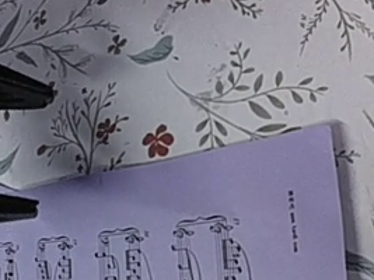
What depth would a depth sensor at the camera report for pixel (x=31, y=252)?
Close to 0.254m.

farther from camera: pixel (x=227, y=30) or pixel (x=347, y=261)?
Pixel (x=227, y=30), I'd say.

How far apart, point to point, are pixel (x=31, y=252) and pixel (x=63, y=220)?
About 0.031m.

